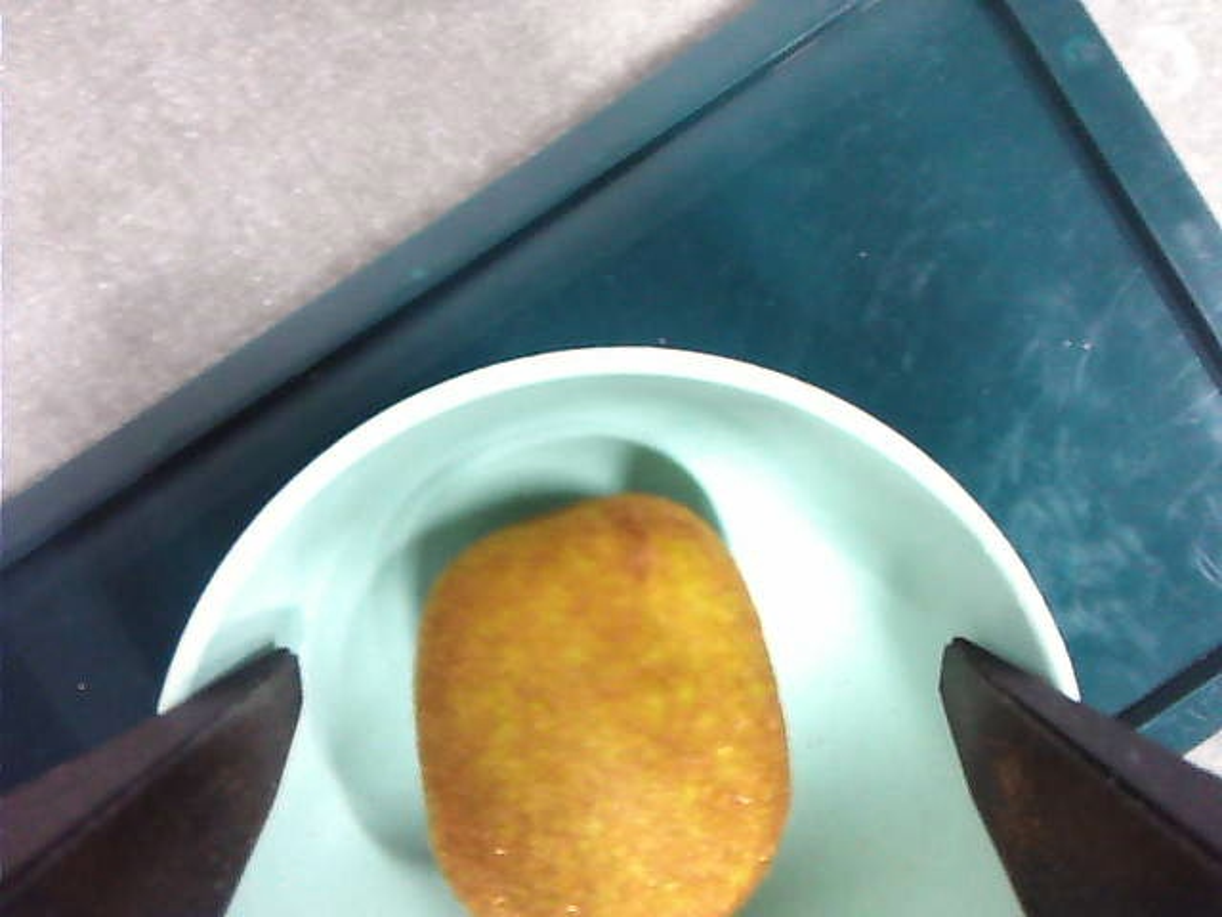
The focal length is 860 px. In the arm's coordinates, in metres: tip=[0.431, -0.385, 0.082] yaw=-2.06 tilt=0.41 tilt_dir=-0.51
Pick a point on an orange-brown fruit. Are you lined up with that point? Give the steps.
Orange-brown fruit: pixel (600, 717)
Spot straight below the gripper: (632, 667)
Gap right in the image: about -0.005 m
Gap up in the image: about -0.006 m
Image right, in the arm's axes = (cos(yaw), sin(yaw)) = (cos(-2.06), sin(-2.06)) = (-0.470, -0.883)
Image up, in the arm's axes = (-sin(yaw), cos(yaw)) = (0.883, -0.470)
Move = gap right * image right + gap up * image up = -0.005 * (-0.470, -0.883) + (-0.006) * (0.883, -0.470) = (-0.003, 0.007) m
Goal = tip + move = (0.431, -0.385) + (-0.003, 0.007) = (0.428, -0.378) m
Length of the move = sqrt((-0.003)^2 + 0.007^2) = 0.008 m
Lined up (within 0.02 m)? 0.008 < 0.02, so yes
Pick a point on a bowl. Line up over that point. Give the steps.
Bowl: pixel (860, 516)
Spot straight below the gripper: (632, 667)
Gap right in the image: about 0.039 m
Gap up in the image: about 0.021 m
Image right, in the arm's axes = (cos(yaw), sin(yaw)) = (cos(-2.06), sin(-2.06)) = (-0.470, -0.883)
Image up, in the arm's axes = (-sin(yaw), cos(yaw)) = (0.883, -0.470)
Move = gap right * image right + gap up * image up = 0.039 * (-0.470, -0.883) + 0.021 * (0.883, -0.470) = (0.000, -0.044) m
Goal = tip + move = (0.431, -0.385) + (0.000, -0.044) = (0.431, -0.429) m
Length of the move = sqrt(0.000^2 + (-0.044)^2) = 0.044 m
Already lined up (within 0.02 m)? 0.044 >= 0.02, so no
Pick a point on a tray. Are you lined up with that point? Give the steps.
Tray: pixel (919, 249)
Spot straight below the gripper: (632, 667)
Gap right in the image: about 0.057 m
Gap up in the image: about 0.073 m
Image right, in the arm's axes = (cos(yaw), sin(yaw)) = (cos(-2.06), sin(-2.06)) = (-0.470, -0.883)
Image up, in the arm's axes = (-sin(yaw), cos(yaw)) = (0.883, -0.470)
Move = gap right * image right + gap up * image up = 0.057 * (-0.470, -0.883) + 0.073 * (0.883, -0.470) = (0.038, -0.085) m
Goal = tip + move = (0.431, -0.385) + (0.038, -0.085) = (0.469, -0.470) m
Length of the move = sqrt(0.038^2 + (-0.085)^2) = 0.093 m
Lined up (within 0.02 m)? 0.093 >= 0.02, so no
